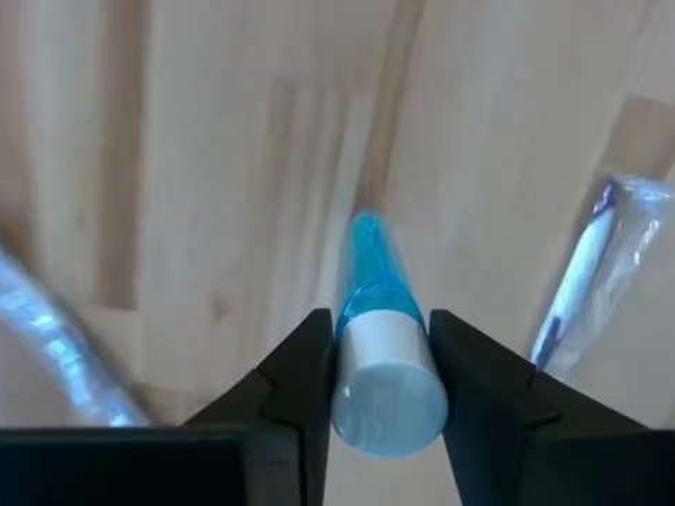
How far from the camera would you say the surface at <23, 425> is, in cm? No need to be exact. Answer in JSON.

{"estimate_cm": 24}

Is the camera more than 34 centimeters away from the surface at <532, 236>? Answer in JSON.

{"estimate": false}

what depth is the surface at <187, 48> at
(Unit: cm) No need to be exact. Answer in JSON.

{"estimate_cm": 17}

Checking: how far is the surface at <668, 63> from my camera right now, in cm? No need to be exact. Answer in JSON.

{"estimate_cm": 17}

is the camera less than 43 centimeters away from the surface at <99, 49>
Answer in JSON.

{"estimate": true}

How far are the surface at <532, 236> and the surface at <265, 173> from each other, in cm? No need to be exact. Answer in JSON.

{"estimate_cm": 12}

